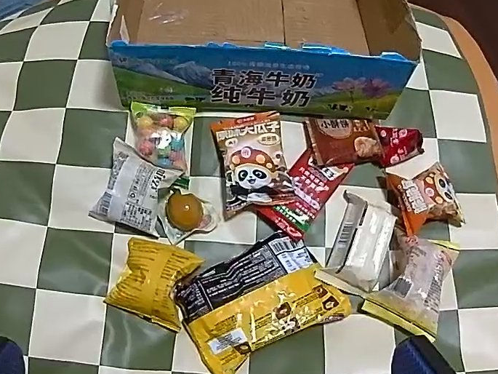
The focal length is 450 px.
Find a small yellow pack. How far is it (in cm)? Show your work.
Pixel: (150, 279)
Endpoints: (141, 317), (170, 244)
Size in the image = √((170 − 141)² + (317 − 244)²) = 79 px
Physical size ≈ 8.3 cm
Depth = focal length × physical size ÷ size in the image = 450 × 8.3 ÷ 79 = 47.3 cm
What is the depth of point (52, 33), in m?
0.57
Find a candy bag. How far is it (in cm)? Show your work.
Pixel: (160, 134)
Endpoints: (132, 136), (189, 142)
Size in the image = √((189 − 132)² + (142 − 136)²) = 57 px
Physical size ≈ 6.8 cm
Depth = focal length × physical size ÷ size in the image = 450 × 6.8 ÷ 57 = 53.7 cm
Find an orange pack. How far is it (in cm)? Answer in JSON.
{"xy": [425, 191], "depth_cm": 48.3}
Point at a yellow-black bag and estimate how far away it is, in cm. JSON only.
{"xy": [262, 311], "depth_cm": 45.7}
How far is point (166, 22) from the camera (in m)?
0.59
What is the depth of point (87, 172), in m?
0.51
